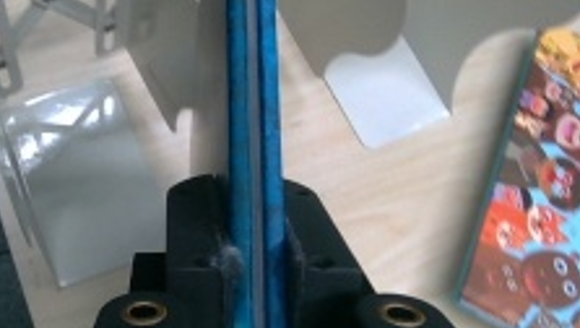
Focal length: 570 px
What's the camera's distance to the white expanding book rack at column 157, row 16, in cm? Around 32.8 cm.
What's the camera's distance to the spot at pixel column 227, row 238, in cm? Around 8.6 cm.
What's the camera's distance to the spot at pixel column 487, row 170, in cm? Around 48.1 cm.
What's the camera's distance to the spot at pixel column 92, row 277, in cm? Around 35.2 cm.
